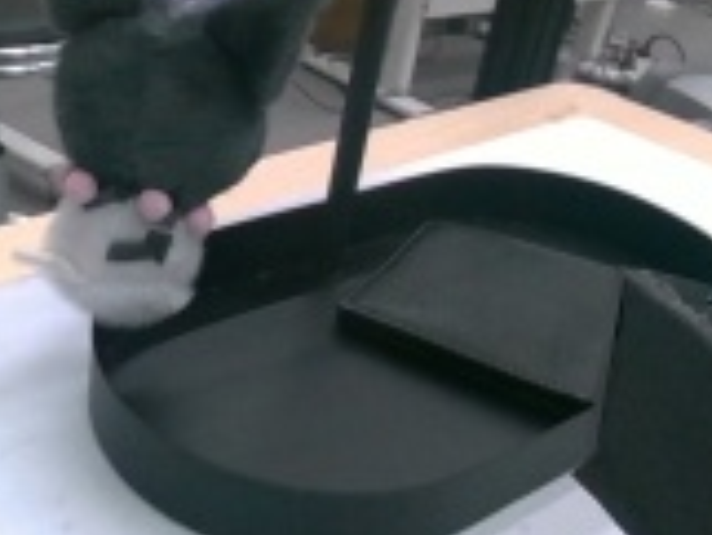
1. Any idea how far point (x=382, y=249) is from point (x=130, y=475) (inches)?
7.6 in
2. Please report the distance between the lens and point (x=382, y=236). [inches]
18.2 in
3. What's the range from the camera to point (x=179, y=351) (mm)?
365 mm
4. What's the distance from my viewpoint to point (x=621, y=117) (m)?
0.706 m
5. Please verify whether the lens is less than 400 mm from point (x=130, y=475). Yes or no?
yes
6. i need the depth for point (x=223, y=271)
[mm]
396 mm
